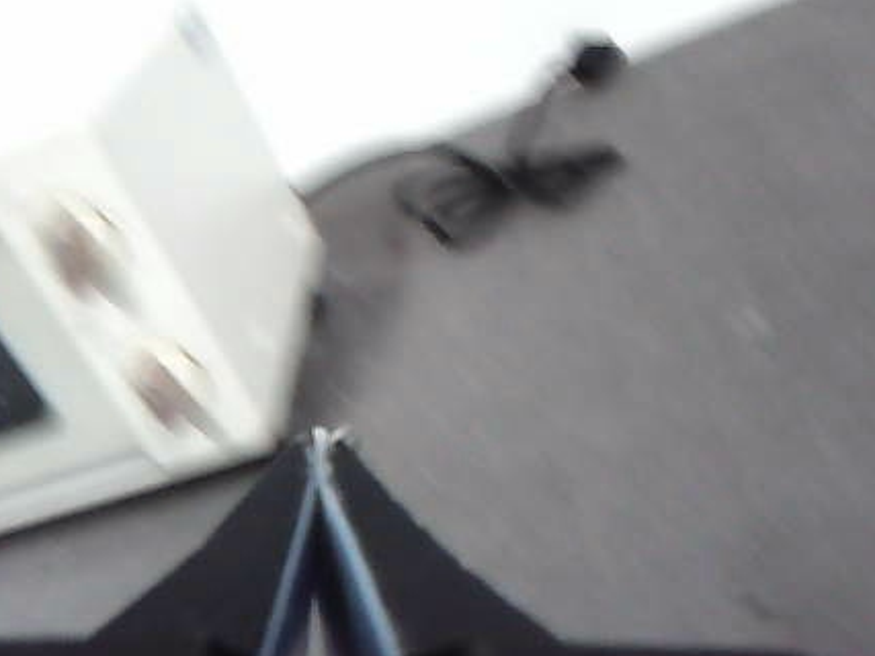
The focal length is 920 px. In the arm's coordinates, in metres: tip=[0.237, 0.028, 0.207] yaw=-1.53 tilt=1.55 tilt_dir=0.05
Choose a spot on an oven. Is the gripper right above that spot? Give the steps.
Oven: pixel (1, 372)
Spot straight below the gripper: below the picture
Offset right in the picture ≈ -0.190 m
Offset up in the picture ≈ 0.275 m
Picture right, in the arm's axes = (cos(yaw), sin(yaw)) = (cos(-1.53), sin(-1.53)) = (0.041, -0.999)
Picture up, in the arm's axes = (-sin(yaw), cos(yaw)) = (0.999, 0.041)
Move = offset right · picture right + offset up · picture up = -0.190 · (0.041, -0.999) + 0.275 · (0.999, 0.041) = (0.267, 0.201) m
Goal = tip + move = (0.237, 0.028) + (0.267, 0.201) = (0.504, 0.229) m
Distance to move = √(0.267² + 0.201²) = 0.334 m
Lined up (within 0.02 m)? 0.334 ≥ 0.02, so no
